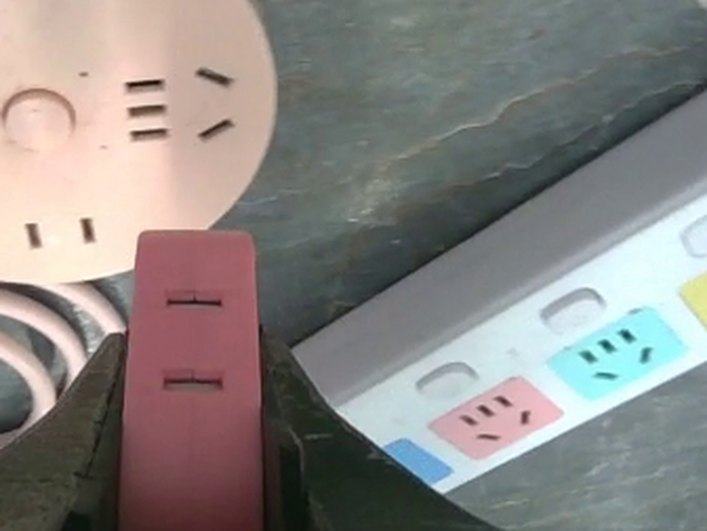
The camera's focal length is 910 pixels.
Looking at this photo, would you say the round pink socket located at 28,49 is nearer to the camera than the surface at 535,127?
Yes
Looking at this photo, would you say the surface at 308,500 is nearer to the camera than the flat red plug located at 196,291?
Yes
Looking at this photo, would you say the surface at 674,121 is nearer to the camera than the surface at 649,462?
Yes
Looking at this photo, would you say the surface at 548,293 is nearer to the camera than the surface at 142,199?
No
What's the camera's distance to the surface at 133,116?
Depth: 186 mm.
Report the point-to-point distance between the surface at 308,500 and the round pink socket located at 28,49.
Close to 123 mm.
